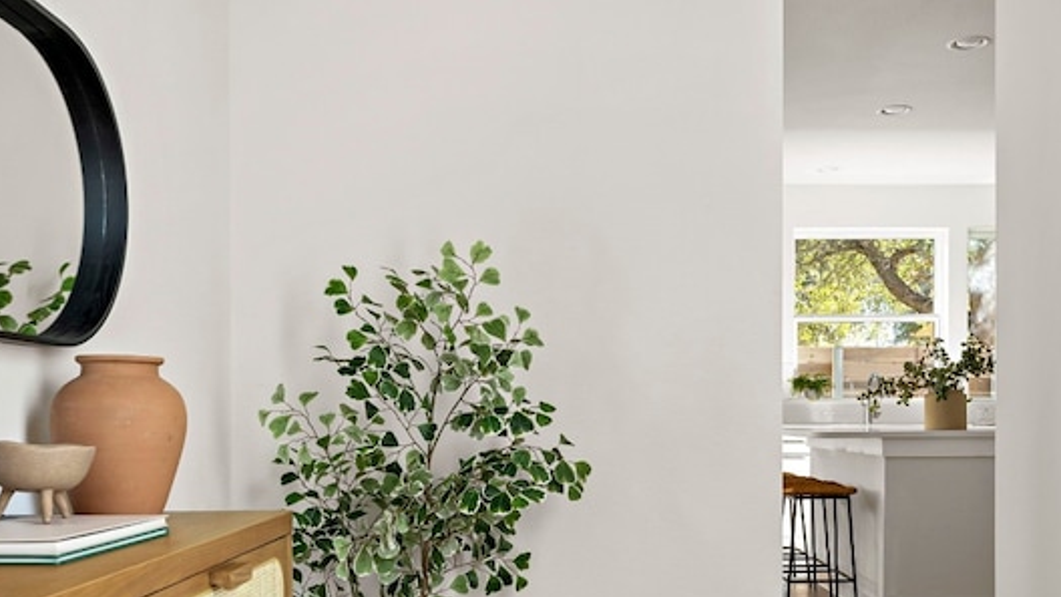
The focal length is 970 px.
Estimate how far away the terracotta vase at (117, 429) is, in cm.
155.2
